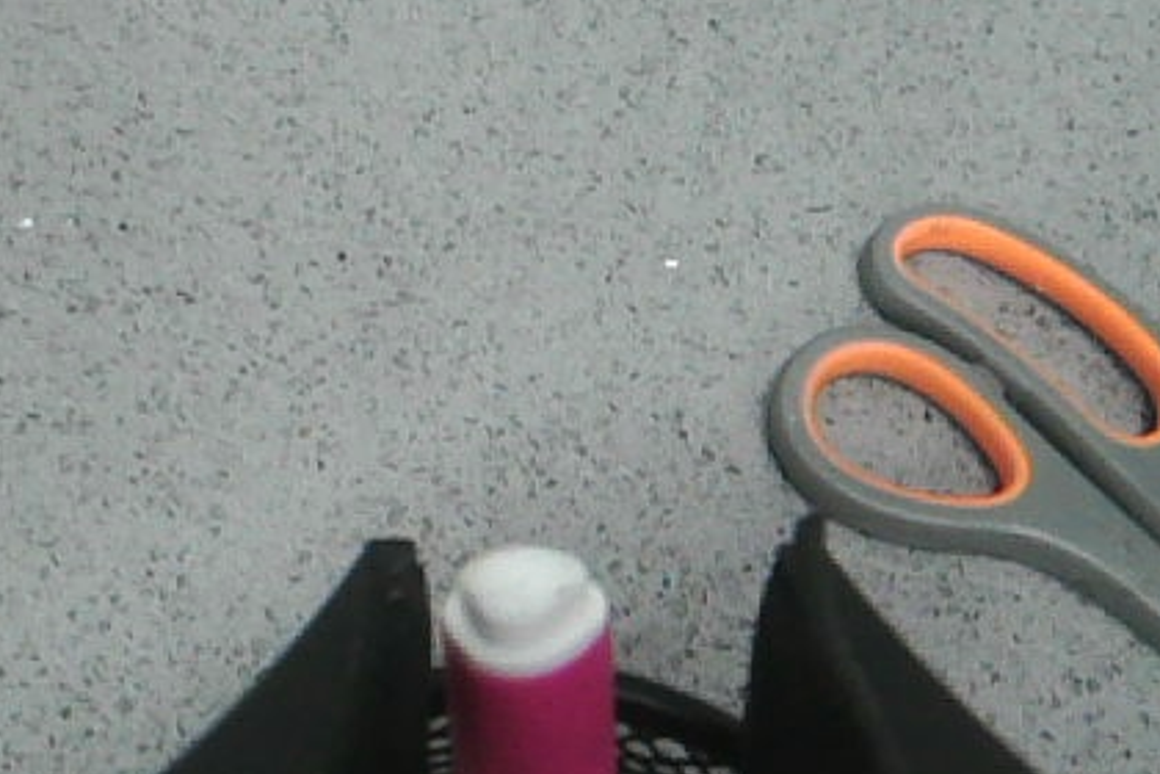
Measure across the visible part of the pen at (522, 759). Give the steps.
Real span ≈ 1.5 cm
Opposite edges: (453, 764), (616, 754)
Span in the image = √((616 − 453)² + (764 − 754)²) = 163 px
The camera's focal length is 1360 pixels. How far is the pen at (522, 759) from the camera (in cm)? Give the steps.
Distance from the camera = focal length × real span / span in the image = 1360 × 1.5 / 163 = 12.5 cm
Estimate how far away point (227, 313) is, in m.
0.277
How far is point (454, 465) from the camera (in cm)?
25.9
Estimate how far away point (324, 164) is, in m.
0.302
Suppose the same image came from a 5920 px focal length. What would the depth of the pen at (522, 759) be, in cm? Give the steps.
Distance from the camera = focal length × real span / span in the image = 5920 × 1.5 / 163 = 54.5 cm
